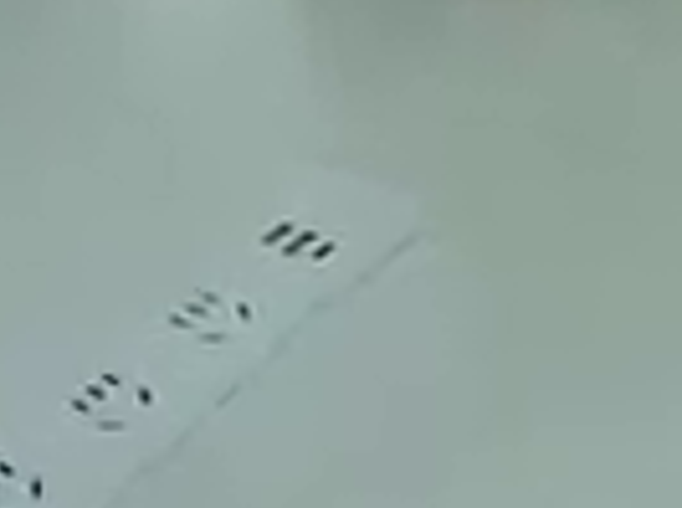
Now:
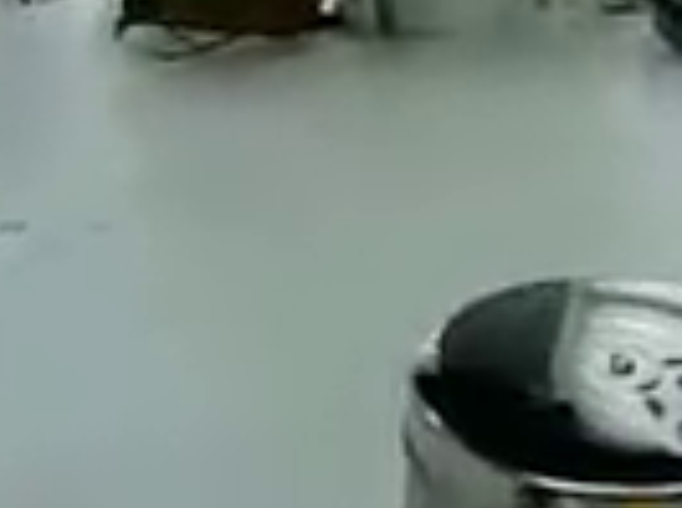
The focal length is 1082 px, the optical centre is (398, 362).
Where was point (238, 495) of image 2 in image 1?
out of view
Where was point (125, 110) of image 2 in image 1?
out of view
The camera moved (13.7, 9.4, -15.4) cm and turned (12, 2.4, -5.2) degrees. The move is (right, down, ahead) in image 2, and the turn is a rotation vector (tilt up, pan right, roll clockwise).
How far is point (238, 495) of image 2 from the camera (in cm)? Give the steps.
Match in image 1: out of view, so can't triangulate
Estimated depth ~ 31.2 cm
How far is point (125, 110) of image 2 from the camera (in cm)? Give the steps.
Match in image 1: out of view, so can't triangulate
Estimated depth ~ 69.3 cm
